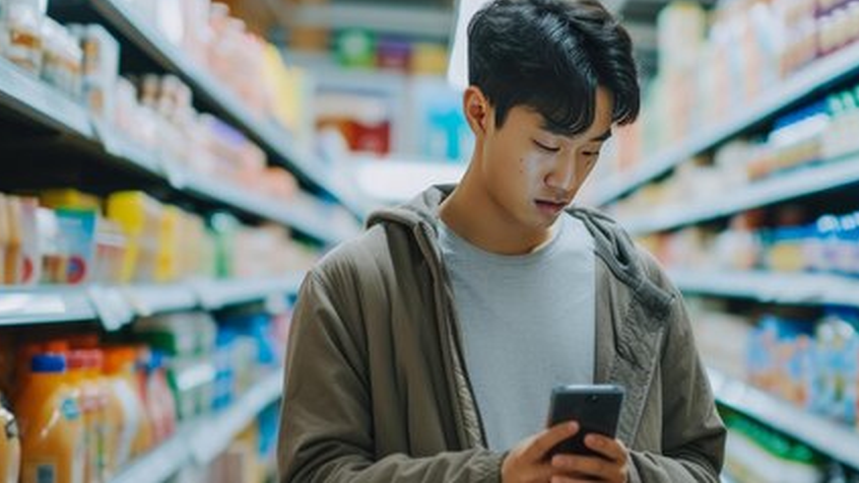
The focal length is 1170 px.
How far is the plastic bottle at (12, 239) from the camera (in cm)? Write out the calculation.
Opposite edges: (14, 196), (12, 284)
Actual size ~ 15.3 cm
Size in pixels = sqrt((14 - 12)**2 + (284 - 196)**2) = 88 px
Distance = focal length * actual size / size in pixels = 1170 * 15.3 / 88 = 203.4 cm
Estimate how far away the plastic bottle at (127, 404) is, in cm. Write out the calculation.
Opposite edges: (110, 346), (125, 465)
Actual size ~ 27.2 cm
Size in pixels = sqrt((125 - 110)**2 + (465 - 346)**2) = 120 px
Distance = focal length * actual size / size in pixels = 1170 * 27.2 / 120 = 265.2 cm
